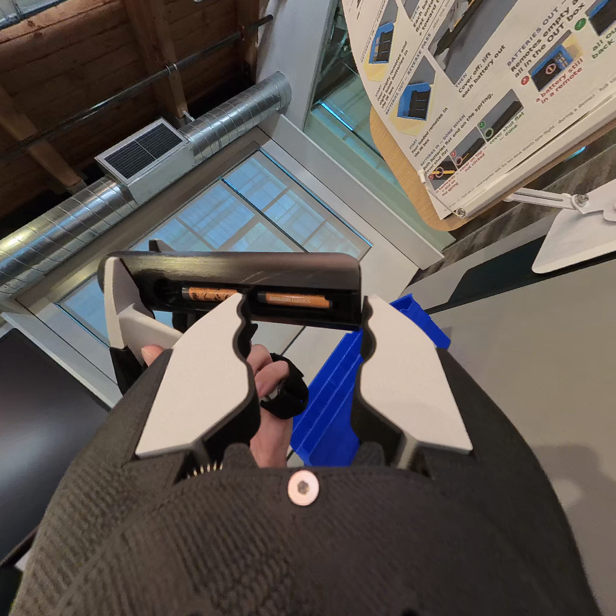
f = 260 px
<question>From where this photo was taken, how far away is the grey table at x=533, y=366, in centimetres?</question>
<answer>26.6cm</answer>
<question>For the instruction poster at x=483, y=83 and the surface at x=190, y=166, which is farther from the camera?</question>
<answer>the surface at x=190, y=166</answer>
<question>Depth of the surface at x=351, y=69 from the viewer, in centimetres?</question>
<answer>390.5cm</answer>
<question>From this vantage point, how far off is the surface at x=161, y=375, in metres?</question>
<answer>0.080m</answer>
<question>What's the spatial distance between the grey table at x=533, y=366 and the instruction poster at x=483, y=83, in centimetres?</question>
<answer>30.3cm</answer>
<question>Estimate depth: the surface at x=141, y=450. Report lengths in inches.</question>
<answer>2.4in</answer>
